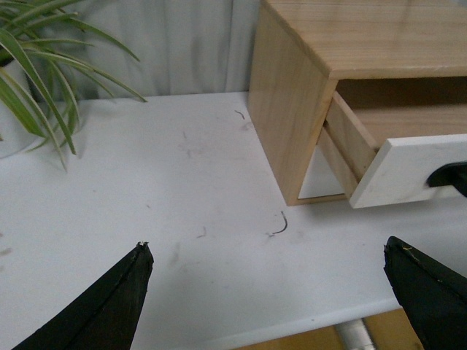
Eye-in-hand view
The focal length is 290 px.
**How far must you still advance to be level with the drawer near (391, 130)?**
25.8 centimeters

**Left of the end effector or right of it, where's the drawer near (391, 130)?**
Right

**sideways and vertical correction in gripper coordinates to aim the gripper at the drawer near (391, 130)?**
Right 18.4 centimeters, then down 5.6 centimeters

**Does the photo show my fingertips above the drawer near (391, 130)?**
No

